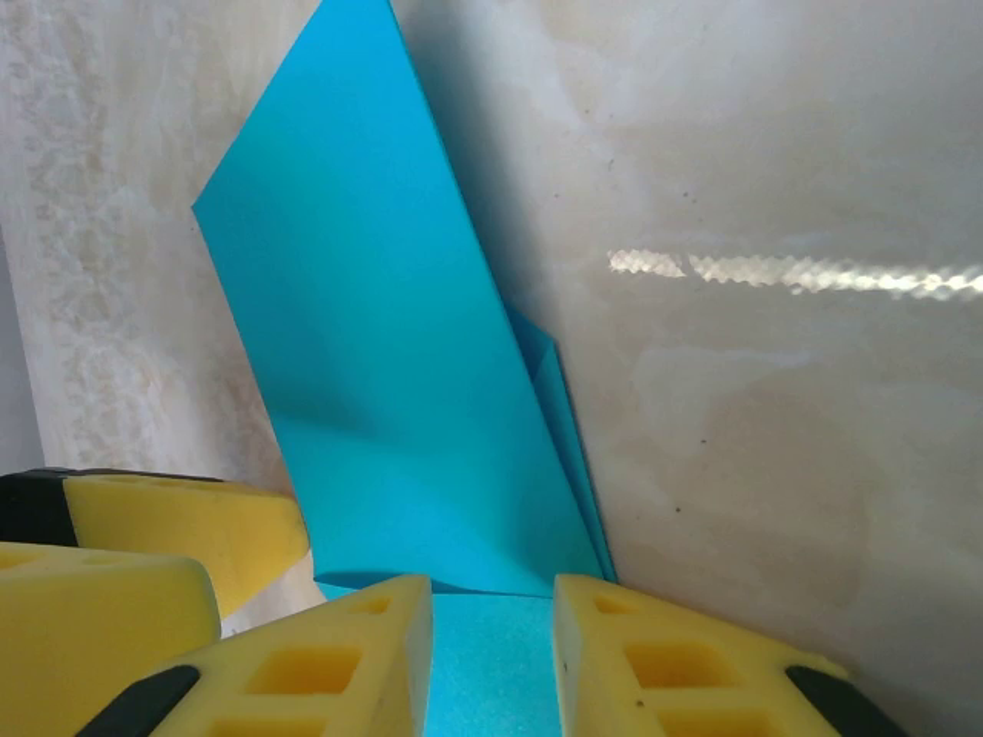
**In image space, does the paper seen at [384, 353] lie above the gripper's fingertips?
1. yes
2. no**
1.

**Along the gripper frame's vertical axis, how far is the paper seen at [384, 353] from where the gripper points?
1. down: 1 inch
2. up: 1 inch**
2.

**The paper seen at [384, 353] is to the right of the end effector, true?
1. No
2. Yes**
1.

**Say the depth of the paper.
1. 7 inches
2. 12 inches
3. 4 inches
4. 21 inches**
3.

